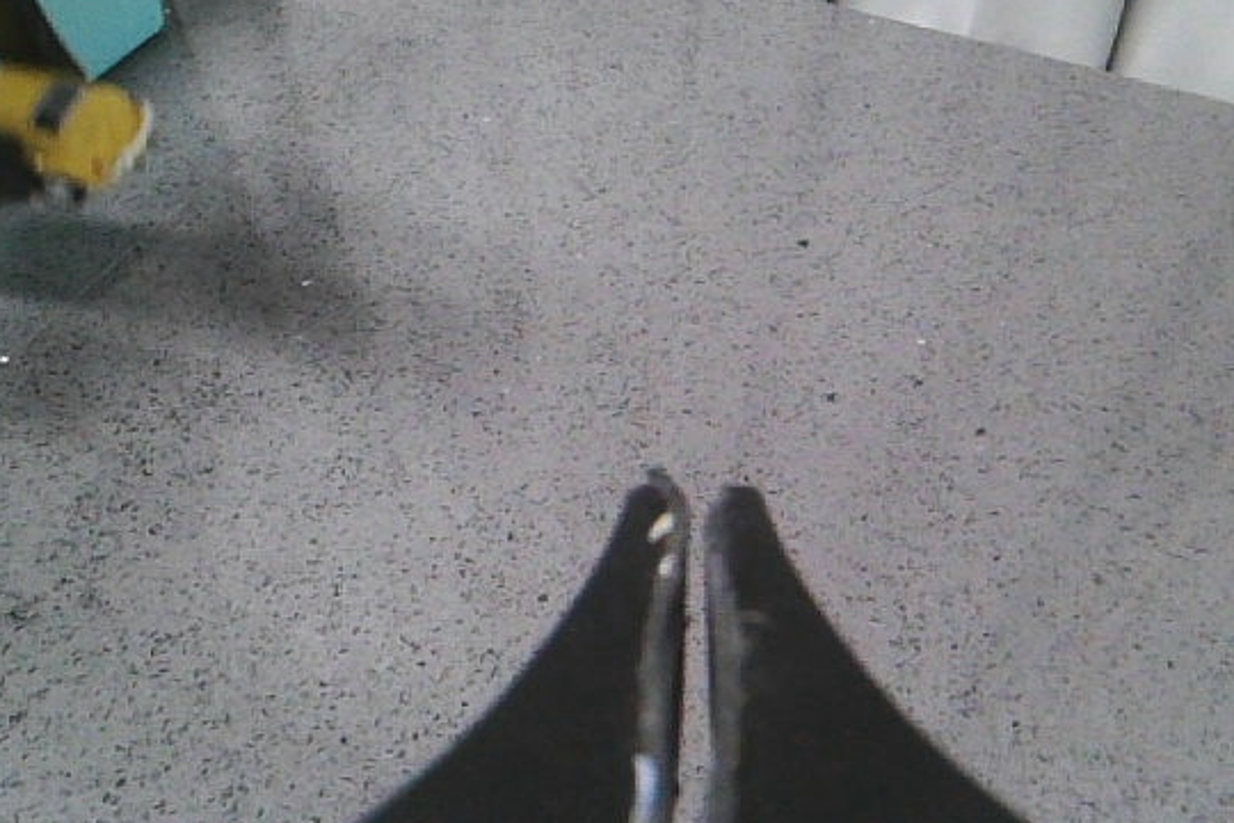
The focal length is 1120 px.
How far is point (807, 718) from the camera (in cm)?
7.3
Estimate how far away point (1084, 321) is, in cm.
49.8
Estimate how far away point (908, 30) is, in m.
0.66
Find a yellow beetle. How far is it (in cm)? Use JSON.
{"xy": [37, 131], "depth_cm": 39.2}
